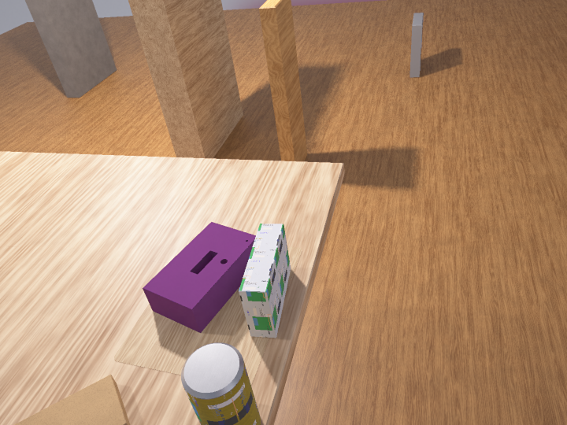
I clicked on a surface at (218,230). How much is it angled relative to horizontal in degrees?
0 deg.
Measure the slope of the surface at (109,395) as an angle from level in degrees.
0 deg.
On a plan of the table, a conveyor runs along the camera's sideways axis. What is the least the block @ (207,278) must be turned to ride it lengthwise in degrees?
59 deg.
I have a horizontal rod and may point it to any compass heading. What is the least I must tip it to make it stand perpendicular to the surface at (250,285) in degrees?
90 deg.
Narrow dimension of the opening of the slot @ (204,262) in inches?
0.6 inches.
